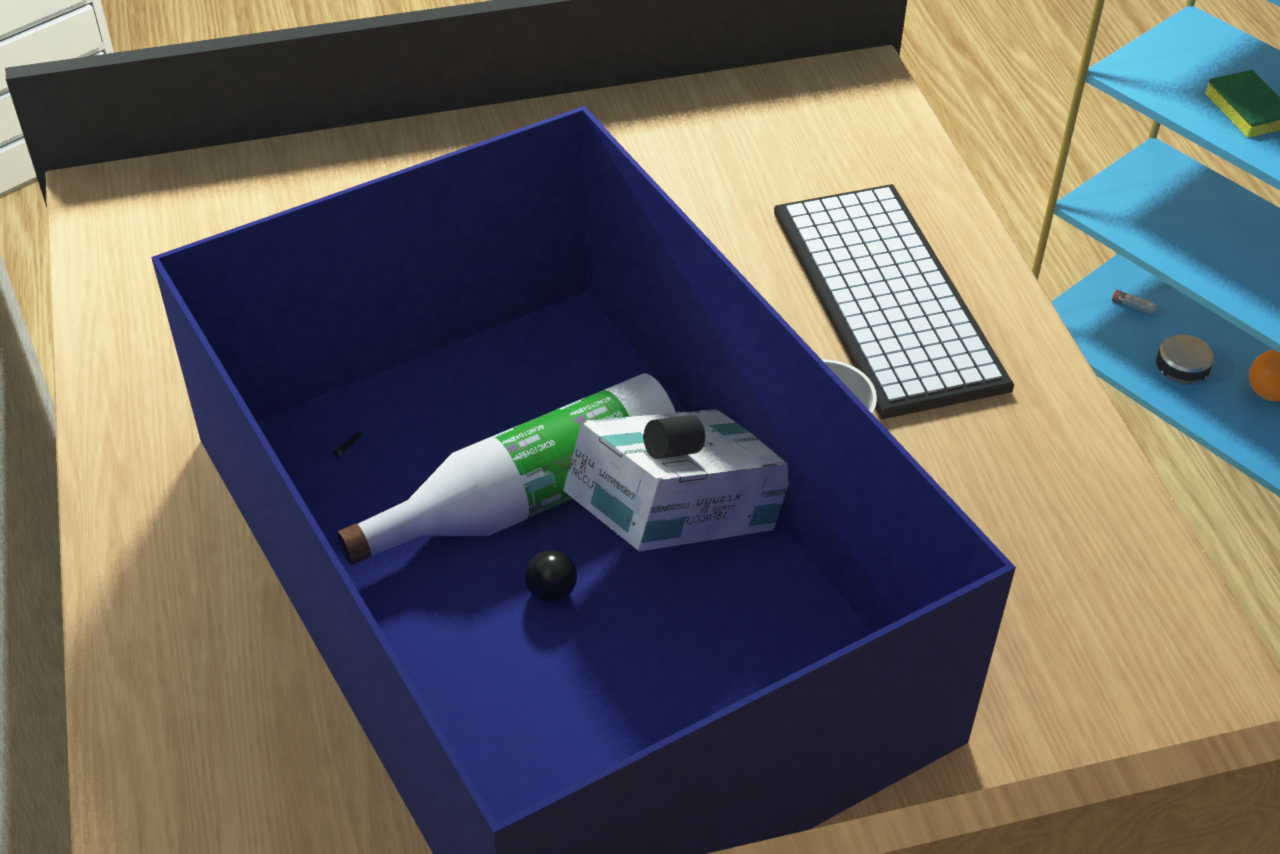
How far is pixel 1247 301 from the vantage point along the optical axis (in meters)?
2.492

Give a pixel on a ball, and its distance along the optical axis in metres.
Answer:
[550,576], 1.386 metres

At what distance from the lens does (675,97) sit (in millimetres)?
1892

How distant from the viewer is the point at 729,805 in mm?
1177

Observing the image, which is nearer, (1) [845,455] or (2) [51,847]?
(1) [845,455]

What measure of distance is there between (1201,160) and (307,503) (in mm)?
2176

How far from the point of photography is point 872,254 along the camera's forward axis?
1692 mm

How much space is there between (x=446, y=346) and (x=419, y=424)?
102 mm

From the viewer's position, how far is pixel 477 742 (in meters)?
1.323

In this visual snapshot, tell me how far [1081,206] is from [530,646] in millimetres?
1555

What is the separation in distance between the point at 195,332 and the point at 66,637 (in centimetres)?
28.2

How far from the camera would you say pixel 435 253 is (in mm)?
1533

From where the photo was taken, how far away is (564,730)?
4.368 ft

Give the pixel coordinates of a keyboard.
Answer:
(891, 301)

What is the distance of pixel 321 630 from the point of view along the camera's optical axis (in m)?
1.329

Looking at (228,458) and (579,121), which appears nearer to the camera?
(228,458)

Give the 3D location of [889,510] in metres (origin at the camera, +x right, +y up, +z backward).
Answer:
(0.188, -0.063, -1.289)

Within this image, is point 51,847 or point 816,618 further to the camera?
point 51,847

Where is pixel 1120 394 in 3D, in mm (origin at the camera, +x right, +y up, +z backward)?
(764, 52, -2724)
